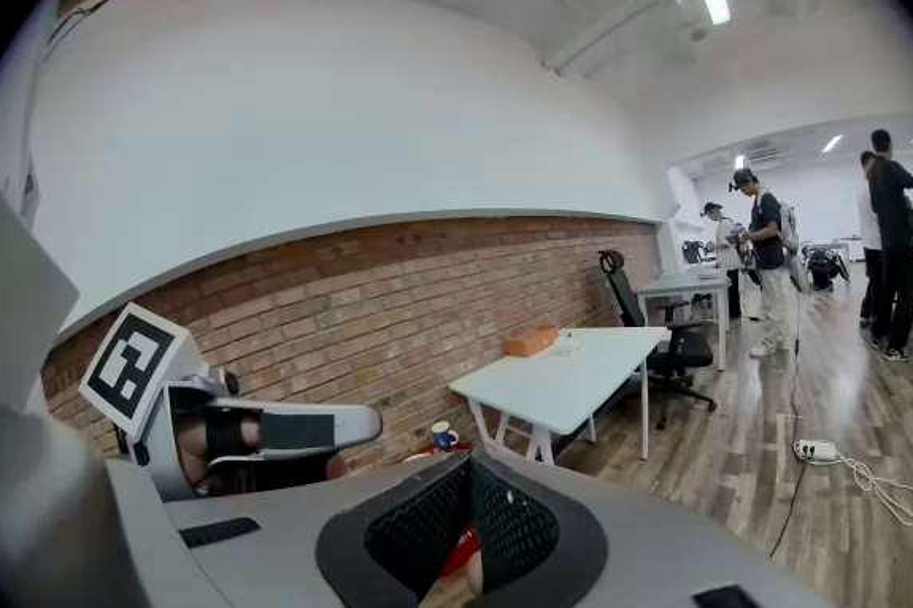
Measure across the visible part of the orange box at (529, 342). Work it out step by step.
Real size ≈ 28.7 cm
Edge pixels: (505, 353), (558, 331)
Apparent size = √((558 − 505)² + (353 − 331)²) = 57 px
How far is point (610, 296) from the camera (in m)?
1.743
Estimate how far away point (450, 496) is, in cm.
8.6
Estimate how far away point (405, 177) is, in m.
0.769
